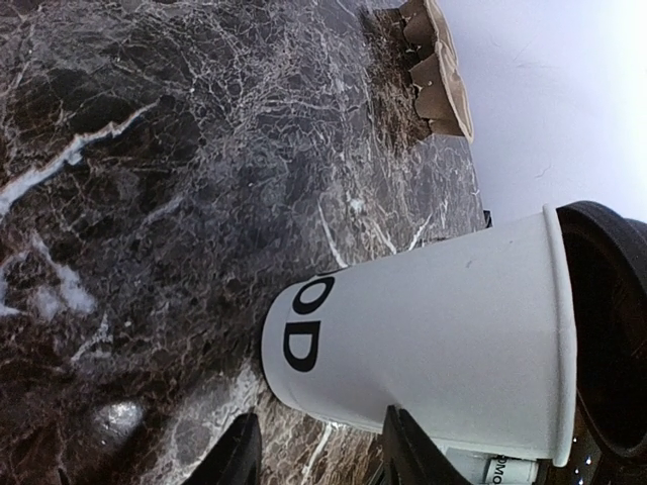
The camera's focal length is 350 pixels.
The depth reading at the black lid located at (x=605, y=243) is 6 centimeters.
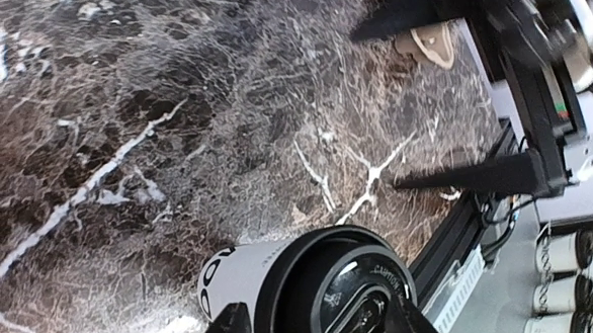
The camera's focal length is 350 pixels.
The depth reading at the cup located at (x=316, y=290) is 12 centimeters.
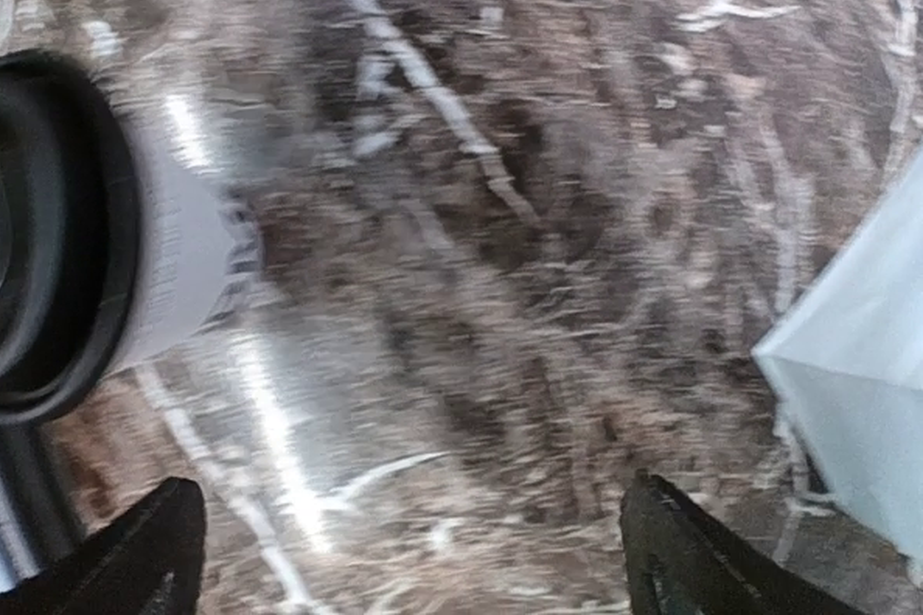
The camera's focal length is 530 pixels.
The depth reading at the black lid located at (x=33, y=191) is 8 centimeters.
